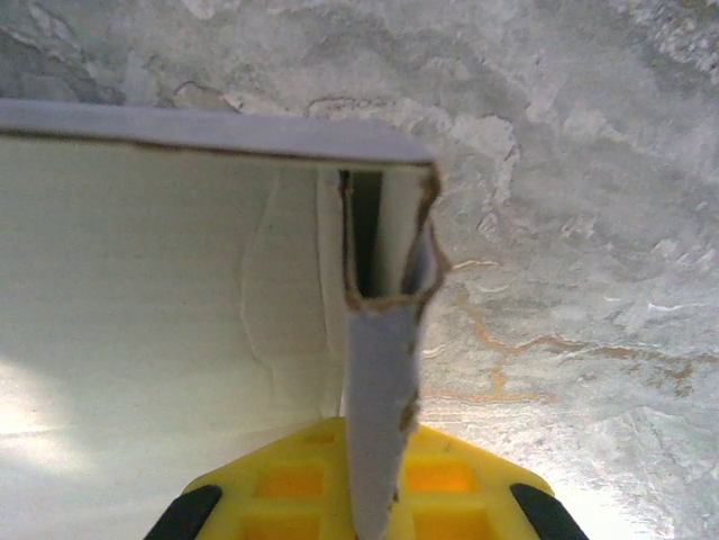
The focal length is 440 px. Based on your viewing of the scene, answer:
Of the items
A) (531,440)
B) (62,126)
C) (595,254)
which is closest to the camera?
(62,126)

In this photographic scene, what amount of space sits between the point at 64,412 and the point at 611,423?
0.138 metres

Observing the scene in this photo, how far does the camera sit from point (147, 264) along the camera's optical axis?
85 millimetres

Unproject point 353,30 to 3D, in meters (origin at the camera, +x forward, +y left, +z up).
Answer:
(0.071, 0.001, 0.039)

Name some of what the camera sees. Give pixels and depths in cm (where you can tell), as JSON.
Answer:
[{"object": "folded double wall", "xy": [383, 360]}, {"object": "box floor", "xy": [146, 315], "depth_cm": 9.1}]

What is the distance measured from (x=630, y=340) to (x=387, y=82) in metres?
0.085

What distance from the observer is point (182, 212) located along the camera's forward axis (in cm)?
8.1

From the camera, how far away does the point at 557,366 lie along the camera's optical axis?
0.353 ft

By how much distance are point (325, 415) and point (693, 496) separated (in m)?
0.124

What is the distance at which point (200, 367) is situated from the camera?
0.098m

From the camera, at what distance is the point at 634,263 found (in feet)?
0.319

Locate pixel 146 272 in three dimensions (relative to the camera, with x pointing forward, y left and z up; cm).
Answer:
(8.6, 4.2, 0.0)

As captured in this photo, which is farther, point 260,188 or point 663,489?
point 663,489

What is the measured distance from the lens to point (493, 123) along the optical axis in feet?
0.263

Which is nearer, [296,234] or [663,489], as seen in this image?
[296,234]

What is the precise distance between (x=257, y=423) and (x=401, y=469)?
0.167ft

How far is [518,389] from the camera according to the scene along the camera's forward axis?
109mm

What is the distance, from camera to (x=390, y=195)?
79 mm
